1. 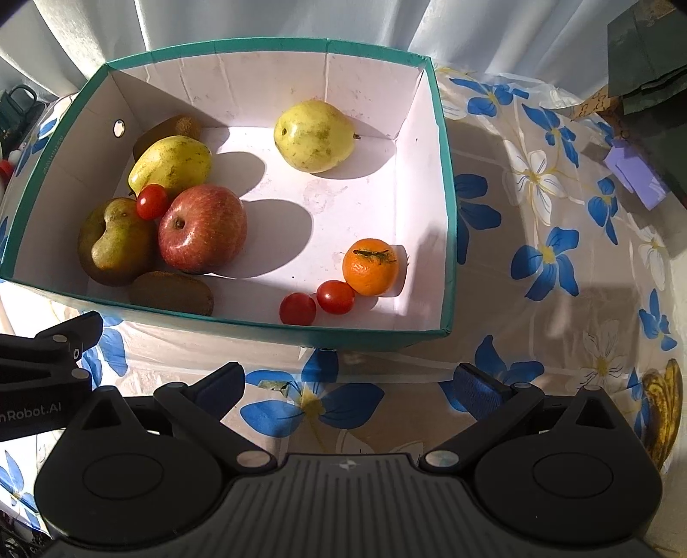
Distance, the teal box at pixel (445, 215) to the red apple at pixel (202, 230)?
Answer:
Around 149 mm.
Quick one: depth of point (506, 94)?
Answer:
Around 340 mm.
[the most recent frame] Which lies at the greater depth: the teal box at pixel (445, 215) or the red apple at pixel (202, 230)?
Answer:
The red apple.
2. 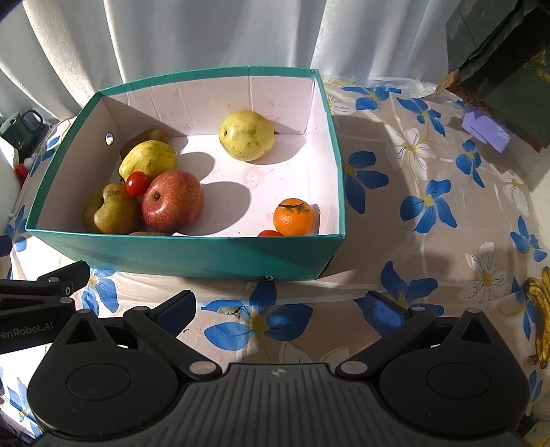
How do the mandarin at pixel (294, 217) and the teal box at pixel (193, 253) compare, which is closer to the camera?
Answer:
The teal box.
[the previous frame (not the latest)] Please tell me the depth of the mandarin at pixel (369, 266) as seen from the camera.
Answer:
Around 218 mm.
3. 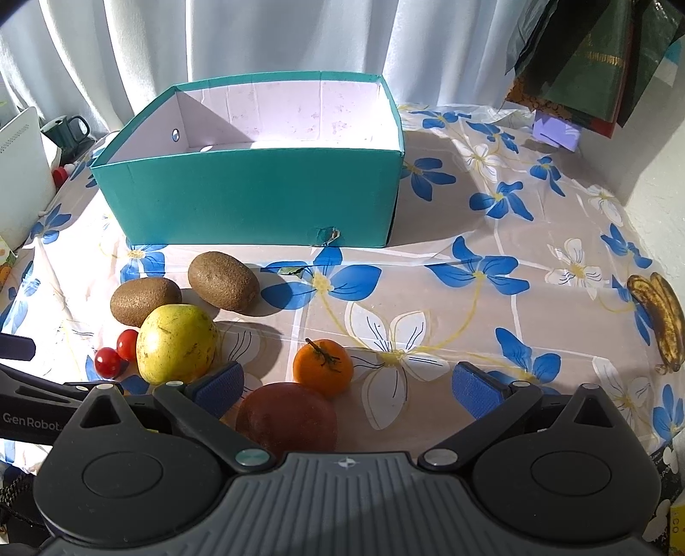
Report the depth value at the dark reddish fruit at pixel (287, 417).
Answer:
Around 160 mm.
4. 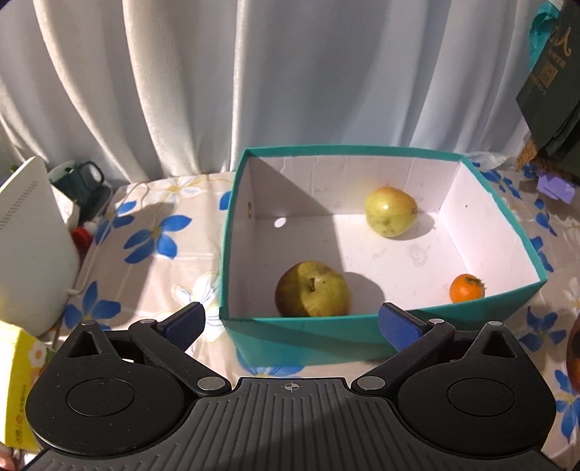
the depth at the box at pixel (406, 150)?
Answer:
Around 299 mm.
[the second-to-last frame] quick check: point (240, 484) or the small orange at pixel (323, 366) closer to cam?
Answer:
Point (240, 484).
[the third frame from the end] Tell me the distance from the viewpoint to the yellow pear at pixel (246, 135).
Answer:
Around 273 mm.
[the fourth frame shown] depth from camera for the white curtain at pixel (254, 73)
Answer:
Around 319 mm.
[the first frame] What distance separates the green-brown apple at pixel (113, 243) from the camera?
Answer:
Around 181 mm.
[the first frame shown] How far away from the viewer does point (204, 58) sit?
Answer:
Around 191 mm.
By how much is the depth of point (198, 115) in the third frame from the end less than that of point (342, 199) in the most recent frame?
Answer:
49 mm.
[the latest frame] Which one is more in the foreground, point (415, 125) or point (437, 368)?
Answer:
Point (437, 368).
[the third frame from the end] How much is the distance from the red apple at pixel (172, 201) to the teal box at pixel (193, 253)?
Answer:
Around 77 mm.
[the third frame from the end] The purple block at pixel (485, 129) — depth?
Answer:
Around 266 mm.
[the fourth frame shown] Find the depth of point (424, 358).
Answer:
Around 67 mm.
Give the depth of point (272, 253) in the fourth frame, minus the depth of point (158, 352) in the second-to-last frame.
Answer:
148 mm.
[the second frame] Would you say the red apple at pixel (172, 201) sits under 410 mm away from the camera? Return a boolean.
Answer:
True
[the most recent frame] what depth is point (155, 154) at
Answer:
Around 411 mm.
